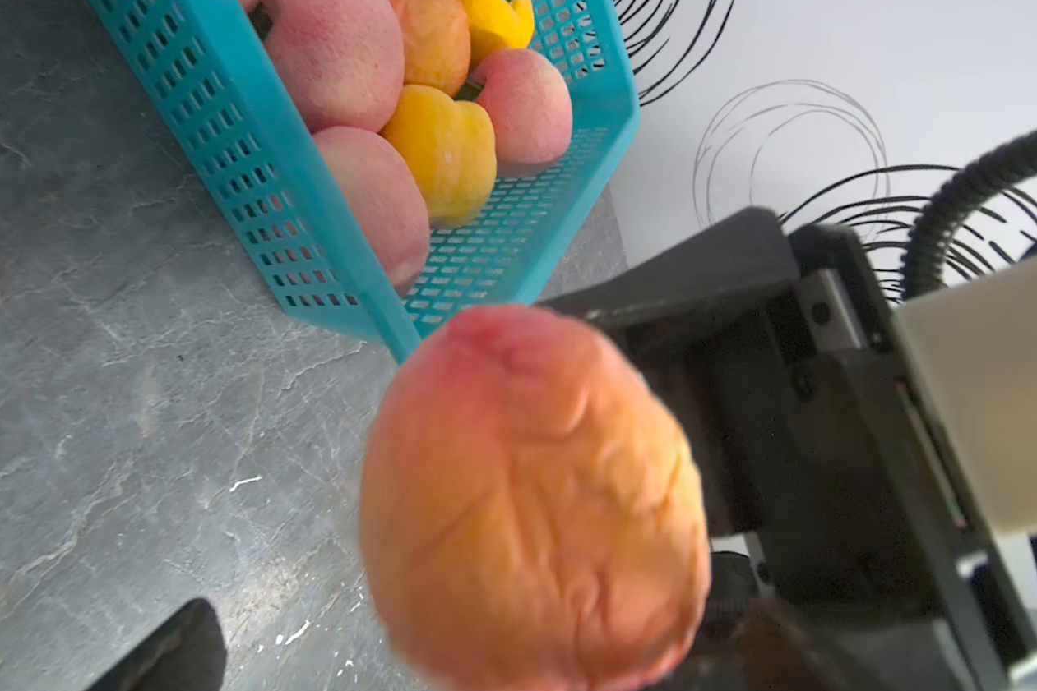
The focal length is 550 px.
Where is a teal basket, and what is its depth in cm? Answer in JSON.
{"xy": [181, 71], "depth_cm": 20.4}
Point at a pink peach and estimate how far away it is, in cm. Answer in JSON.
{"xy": [334, 40], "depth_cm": 23.3}
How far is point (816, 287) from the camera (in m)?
0.136
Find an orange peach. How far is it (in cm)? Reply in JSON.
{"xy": [531, 505], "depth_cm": 8.8}
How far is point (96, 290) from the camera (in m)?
0.212
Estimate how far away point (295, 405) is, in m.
0.276
